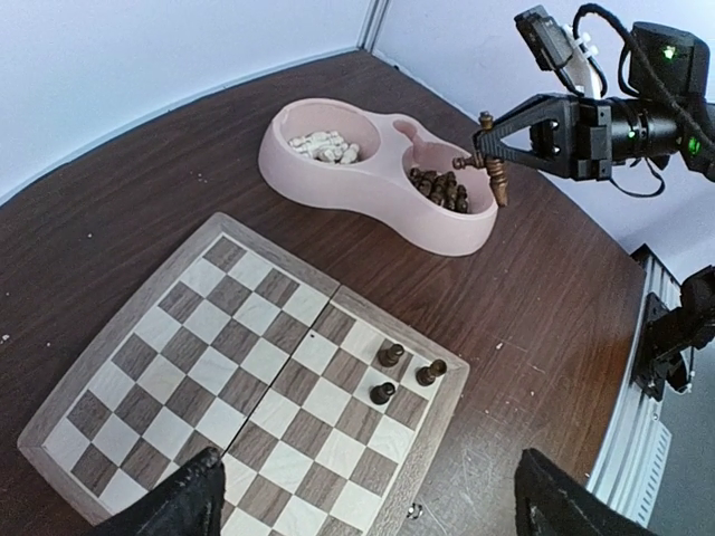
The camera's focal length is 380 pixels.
Find the real distance, not the image one, between pixel (448, 176) and pixel (131, 348). Give it in cm. Tell me briefly.
~41.4 cm

Find the real distance, not the image one, between pixel (657, 180) and pixel (326, 166). Give it in cm. Tell me briefly.
~57.3 cm

Find the real distance, not the image one, between pixel (686, 280) and pixel (372, 53). Give it in cm. Tell me briefly.
~74.3 cm

Give me the depth of pixel (657, 180). Give it in cm. Answer in a sentence.
It's about 51.4 cm away.

At what distance from the camera does pixel (370, 120) appear (cm)? Tell me briefly.
45.0 cm, roughly.

Distance of pixel (372, 53) from the lens (cm)? Tell me briefly.
73.0 cm, roughly.

